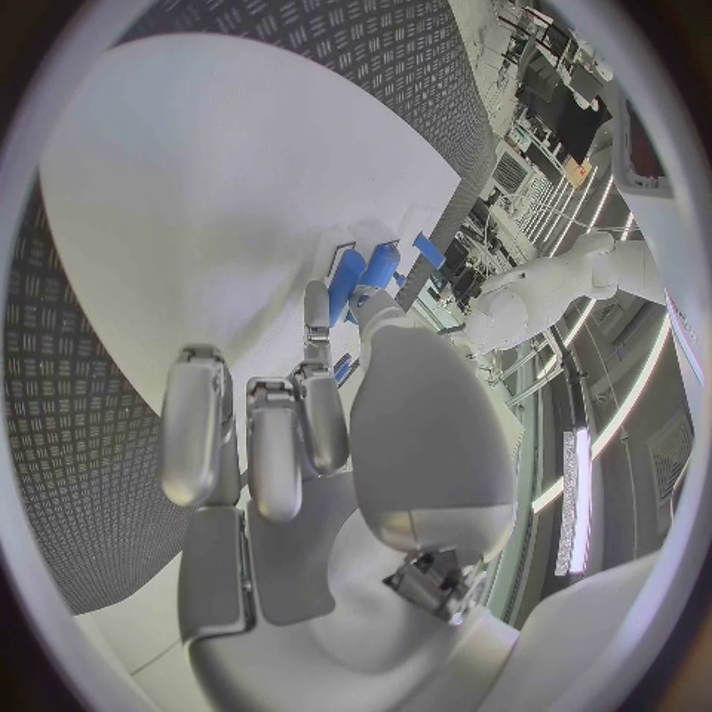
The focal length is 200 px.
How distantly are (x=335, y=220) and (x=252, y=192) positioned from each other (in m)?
0.057

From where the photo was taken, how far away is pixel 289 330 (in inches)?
5.87

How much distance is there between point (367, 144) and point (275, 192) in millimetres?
57

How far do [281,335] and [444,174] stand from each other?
227 millimetres

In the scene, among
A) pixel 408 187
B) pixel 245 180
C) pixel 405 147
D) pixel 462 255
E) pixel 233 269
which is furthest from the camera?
pixel 462 255

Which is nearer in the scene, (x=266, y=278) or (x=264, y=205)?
(x=264, y=205)

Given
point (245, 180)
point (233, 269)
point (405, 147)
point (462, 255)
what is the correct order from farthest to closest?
1. point (462, 255)
2. point (405, 147)
3. point (233, 269)
4. point (245, 180)

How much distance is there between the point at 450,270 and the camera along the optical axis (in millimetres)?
1620

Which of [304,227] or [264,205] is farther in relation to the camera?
[304,227]

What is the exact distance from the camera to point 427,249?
0.737ft

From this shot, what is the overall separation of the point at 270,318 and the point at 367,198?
0.292 feet

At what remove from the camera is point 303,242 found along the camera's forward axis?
0.332ft

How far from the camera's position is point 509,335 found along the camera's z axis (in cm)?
28.8

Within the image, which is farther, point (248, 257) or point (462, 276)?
point (462, 276)

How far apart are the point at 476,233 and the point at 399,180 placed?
2.461 ft

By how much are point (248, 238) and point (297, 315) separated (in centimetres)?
7.3

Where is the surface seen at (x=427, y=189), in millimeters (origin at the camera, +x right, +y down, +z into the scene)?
(83, -140, 173)

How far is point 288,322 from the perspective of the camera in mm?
141

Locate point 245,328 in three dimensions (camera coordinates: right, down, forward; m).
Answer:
(-0.060, -0.013, 0.107)

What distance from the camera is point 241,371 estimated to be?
0.129m

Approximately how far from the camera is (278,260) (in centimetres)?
9.5

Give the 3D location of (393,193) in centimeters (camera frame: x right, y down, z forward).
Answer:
(3.5, -10.2, 13.5)

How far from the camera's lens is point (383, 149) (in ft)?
0.309
